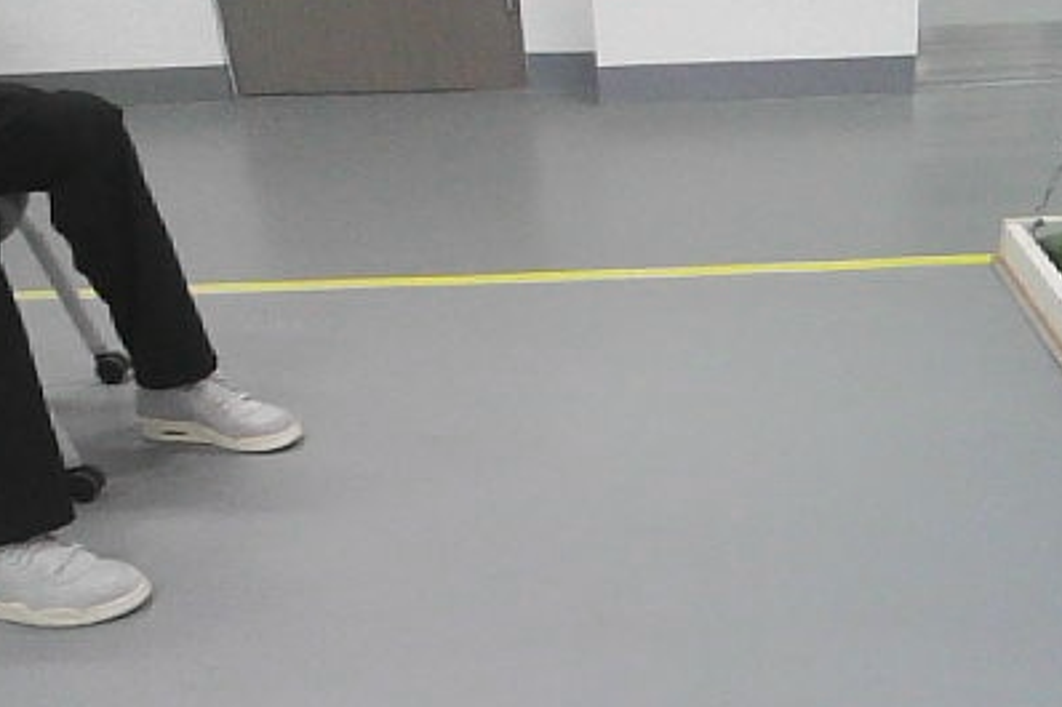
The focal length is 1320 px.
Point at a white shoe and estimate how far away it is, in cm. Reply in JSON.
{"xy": [33, 582], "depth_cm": 169.7}
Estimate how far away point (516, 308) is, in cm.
260.8
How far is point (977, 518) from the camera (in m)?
1.86
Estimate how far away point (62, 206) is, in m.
1.81
